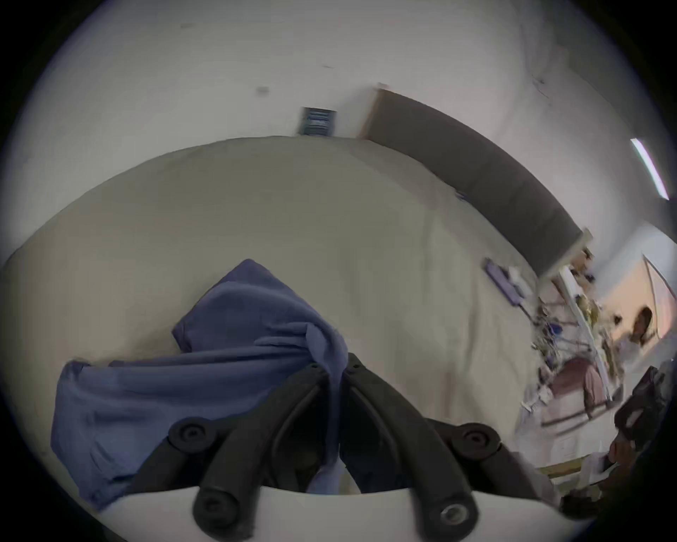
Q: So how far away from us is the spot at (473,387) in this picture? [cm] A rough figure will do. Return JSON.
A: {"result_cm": 24}
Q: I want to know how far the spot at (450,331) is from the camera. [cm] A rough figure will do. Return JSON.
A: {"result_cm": 30}
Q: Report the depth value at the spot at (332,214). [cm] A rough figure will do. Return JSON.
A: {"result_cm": 39}
